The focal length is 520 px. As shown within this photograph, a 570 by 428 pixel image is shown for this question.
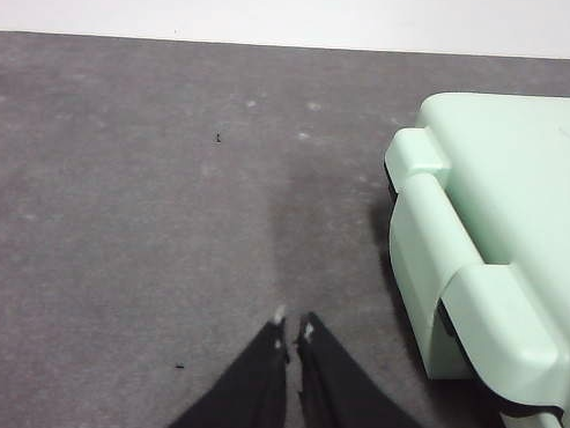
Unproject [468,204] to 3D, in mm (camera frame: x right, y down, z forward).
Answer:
(87, -5, 249)

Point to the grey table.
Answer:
(124,216)

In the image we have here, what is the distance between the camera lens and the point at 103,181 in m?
0.386

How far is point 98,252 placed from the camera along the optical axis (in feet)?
1.044

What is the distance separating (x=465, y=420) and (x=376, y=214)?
0.164 meters

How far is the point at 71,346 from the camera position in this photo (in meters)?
0.260

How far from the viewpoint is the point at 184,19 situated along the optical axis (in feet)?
2.165

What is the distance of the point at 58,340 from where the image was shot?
262 mm

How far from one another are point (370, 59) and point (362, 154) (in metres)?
0.266

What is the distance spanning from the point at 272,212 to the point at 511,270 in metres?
0.190

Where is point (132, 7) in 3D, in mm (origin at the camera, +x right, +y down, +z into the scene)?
(-188, -255, 649)

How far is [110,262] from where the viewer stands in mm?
312

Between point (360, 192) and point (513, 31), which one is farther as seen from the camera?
point (513, 31)

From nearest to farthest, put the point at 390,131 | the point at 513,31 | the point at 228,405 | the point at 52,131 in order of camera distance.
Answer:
the point at 228,405 < the point at 52,131 < the point at 390,131 < the point at 513,31

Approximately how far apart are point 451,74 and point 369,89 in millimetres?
126

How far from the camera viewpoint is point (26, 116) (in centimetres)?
46.3

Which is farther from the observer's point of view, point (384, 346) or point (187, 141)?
point (187, 141)

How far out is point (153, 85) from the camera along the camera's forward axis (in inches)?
21.44
